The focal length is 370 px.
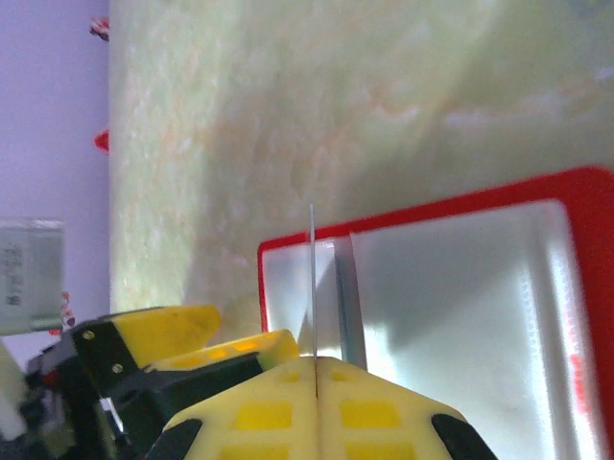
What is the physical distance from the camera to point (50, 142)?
0.562 meters

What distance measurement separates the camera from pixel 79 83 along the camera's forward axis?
0.575 meters

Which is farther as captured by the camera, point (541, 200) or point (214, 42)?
point (214, 42)

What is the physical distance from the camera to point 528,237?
0.101 m

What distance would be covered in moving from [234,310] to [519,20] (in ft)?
0.663

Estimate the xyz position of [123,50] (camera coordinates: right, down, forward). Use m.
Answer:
(-0.228, -0.221, 0.452)

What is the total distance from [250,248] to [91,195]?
1.655ft

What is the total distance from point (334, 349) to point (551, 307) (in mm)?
86

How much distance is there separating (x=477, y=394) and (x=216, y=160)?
8.06 inches

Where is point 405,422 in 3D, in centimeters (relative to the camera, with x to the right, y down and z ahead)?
(1.6, 3.2, 6.2)

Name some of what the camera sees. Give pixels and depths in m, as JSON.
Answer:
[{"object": "card holder", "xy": [576, 187], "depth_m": 0.092}]

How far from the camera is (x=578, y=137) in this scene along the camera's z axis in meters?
0.092

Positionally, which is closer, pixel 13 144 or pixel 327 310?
pixel 327 310

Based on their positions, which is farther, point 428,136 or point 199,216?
point 199,216

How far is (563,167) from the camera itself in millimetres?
94

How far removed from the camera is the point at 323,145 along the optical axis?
166 mm

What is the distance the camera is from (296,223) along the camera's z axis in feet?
0.600

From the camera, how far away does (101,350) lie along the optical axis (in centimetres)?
20.4
